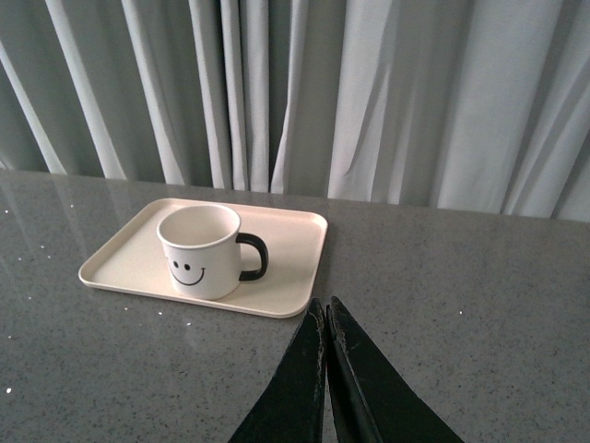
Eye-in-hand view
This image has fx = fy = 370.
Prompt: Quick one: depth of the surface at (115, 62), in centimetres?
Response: Its depth is about 63.0cm.

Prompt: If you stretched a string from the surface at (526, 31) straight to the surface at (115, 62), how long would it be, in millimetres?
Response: I get 624mm.

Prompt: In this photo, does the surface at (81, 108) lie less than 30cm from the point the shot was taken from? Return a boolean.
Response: False

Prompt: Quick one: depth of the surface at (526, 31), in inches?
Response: It's 17.5in away.

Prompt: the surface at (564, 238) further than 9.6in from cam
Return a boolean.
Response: True

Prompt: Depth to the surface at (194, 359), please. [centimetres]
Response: The depth is 37.1cm.

